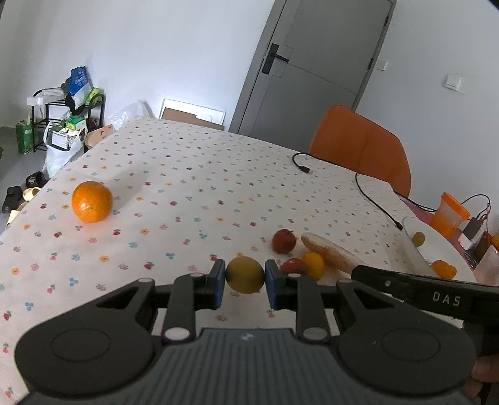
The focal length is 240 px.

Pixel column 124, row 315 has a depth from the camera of 6.2 centimeters.
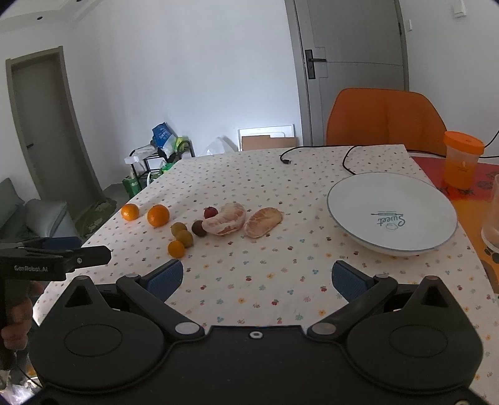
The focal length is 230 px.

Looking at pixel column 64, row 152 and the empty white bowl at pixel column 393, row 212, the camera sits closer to the empty white bowl at pixel column 393, row 212.
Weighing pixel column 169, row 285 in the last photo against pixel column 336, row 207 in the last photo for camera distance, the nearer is pixel column 169, row 285 in the last photo.
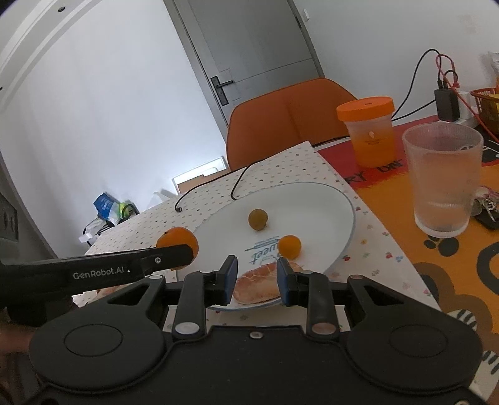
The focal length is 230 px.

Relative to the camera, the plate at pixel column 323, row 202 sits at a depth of 27.3 centimeters.
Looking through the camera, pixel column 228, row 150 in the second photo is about 181.7 centimeters away.
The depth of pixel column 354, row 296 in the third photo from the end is 7.9 centimeters.
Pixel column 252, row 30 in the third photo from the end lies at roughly 129.6 centimeters from the camera.
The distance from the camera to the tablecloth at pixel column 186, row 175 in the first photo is 30.1 centimeters.
